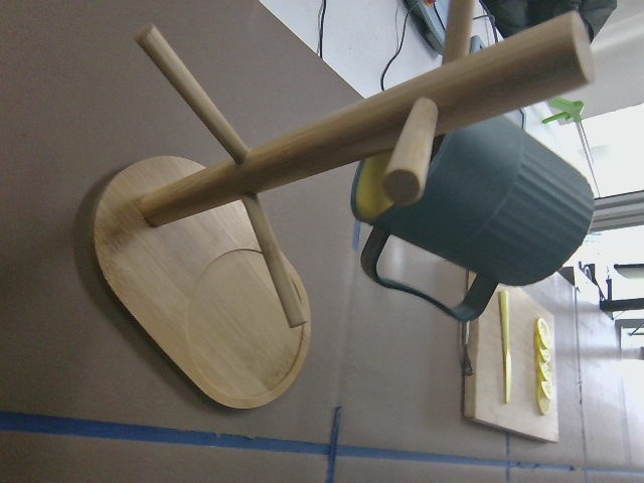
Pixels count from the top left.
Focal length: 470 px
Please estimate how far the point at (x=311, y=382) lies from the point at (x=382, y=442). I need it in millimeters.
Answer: 128 millimeters
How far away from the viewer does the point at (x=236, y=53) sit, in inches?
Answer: 17.0 inches
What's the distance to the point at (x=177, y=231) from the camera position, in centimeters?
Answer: 35.2 centimeters
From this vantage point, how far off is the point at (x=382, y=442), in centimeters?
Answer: 50.3 centimeters
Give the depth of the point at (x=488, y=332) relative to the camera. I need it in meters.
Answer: 0.699 meters
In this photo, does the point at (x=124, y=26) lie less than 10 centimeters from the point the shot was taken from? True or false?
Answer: False
